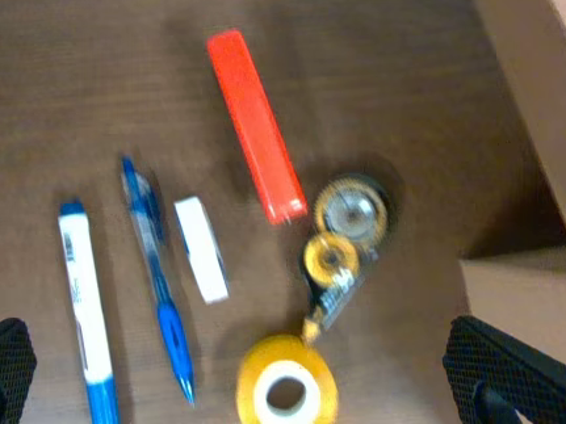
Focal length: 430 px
> How far forward until the jaws are level with the white-and-blue marker at (74, 221)?
0.139 metres
> I need to center on the white-and-blue marker at (74, 221). Shift left or right?
left
> What offset, measured in the gripper's frame, separates the fingertips from the yellow tape roll at (280, 359)?
0.020 metres to the right; 0.112 metres down; 0.096 metres forward
> what sideways move puts the gripper in line with the blue pen at (143, 206)?
0.058 metres to the left
